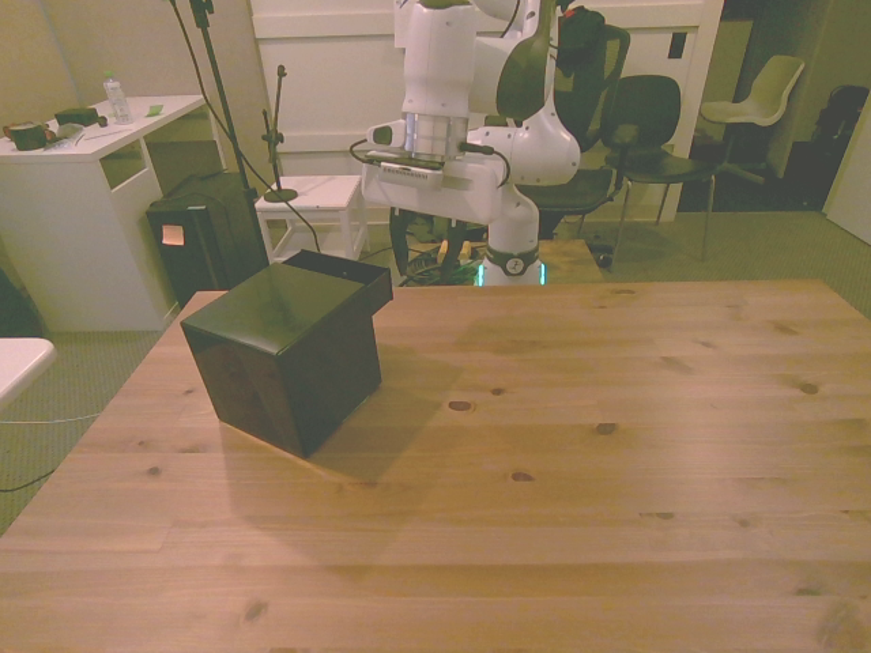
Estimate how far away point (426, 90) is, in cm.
63.4
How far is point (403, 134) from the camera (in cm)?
66.8
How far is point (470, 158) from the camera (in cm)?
67.5
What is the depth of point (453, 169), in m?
0.68
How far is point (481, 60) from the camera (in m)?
0.68
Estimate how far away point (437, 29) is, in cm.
60.5
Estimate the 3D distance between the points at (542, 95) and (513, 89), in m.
0.04
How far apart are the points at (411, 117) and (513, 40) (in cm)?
17.5
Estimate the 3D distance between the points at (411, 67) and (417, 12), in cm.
5.7
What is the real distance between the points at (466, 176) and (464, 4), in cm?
18.9
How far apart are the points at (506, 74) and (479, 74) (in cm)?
3.5
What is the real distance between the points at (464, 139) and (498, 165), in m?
0.06
